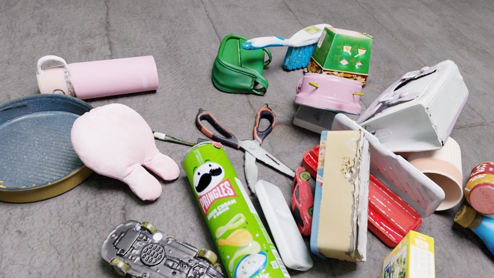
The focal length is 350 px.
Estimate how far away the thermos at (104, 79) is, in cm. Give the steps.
Edges: (36, 76), (158, 77)
Real size parallel to the image plane ≈ 21.9 cm
Size in the image = √((158 - 36)² + (77 - 76)²) = 122 px
Depth = focal length × real size / size in the image = 350 × 21.9 / 122 = 62.8 cm
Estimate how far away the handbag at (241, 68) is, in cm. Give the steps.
Edges: (239, 35), (239, 93)
Real size parallel to the image plane ≈ 12.2 cm
Size in the image = 93 - 35 = 58 px
Depth = focal length × real size / size in the image = 350 × 12.2 / 58 = 73.6 cm
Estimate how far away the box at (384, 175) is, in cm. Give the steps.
Edges: (332, 123), (433, 212)
Real size parallel to the image plane ≈ 20.8 cm
Size in the image = √((433 - 332)² + (212 - 123)²) = 135 px
Depth = focal length × real size / size in the image = 350 × 20.8 / 135 = 53.9 cm
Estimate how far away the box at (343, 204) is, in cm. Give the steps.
Edges: (343, 131), (337, 259)
Real size parallel to the image plane ≈ 17.3 cm
Size in the image = √((343 - 337)² + (259 - 131)²) = 128 px
Depth = focal length × real size / size in the image = 350 × 17.3 / 128 = 47.3 cm
